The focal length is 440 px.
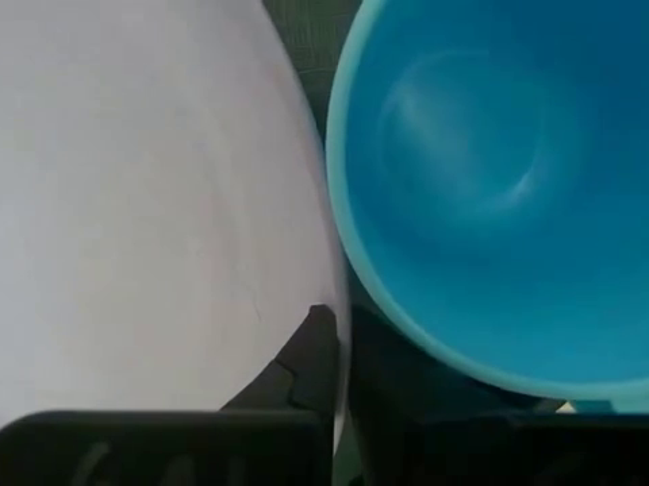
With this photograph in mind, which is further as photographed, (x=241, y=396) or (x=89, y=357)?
(x=89, y=357)

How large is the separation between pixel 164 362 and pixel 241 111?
9.1cm

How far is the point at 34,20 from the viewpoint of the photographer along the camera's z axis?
12.3 centimetres

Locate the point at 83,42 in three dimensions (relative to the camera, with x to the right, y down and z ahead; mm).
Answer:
(-71, -59, 124)

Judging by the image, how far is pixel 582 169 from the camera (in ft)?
0.399

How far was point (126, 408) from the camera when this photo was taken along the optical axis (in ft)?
0.523

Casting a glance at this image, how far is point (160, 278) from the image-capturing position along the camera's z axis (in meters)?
0.144

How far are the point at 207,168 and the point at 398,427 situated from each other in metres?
0.095

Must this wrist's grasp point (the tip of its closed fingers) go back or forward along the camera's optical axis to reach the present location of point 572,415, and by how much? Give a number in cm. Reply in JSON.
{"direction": "back", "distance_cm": 7.2}

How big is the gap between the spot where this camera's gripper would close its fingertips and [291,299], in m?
0.023

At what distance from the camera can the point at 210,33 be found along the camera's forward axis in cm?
11.6

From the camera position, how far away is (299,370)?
7.0cm

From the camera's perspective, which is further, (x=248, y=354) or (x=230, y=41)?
(x=248, y=354)

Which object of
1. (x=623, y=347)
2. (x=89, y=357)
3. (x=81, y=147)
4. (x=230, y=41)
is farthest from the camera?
(x=89, y=357)

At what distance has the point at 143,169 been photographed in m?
0.136

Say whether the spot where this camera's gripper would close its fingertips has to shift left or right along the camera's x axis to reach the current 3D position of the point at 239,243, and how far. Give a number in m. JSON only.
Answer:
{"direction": "left", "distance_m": 0.030}

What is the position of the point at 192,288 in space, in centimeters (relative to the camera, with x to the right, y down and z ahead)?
(-4.4, 1.5, 14.3)

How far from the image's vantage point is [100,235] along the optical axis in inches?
5.67

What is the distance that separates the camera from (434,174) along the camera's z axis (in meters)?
0.128

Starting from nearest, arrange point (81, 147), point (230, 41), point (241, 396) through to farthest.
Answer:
1. point (241, 396)
2. point (230, 41)
3. point (81, 147)

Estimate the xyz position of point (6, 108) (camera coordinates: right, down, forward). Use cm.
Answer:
(-10.4, -4.4, 13.6)

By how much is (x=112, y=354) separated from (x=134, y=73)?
0.098 meters

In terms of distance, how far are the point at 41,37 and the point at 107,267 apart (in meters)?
0.074

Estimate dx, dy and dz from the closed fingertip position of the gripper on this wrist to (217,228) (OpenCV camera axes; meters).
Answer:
(-0.037, -0.024, 0.026)

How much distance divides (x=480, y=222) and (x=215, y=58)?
0.087 metres

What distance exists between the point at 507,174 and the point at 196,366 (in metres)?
0.117

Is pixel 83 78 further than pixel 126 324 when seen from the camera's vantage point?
No
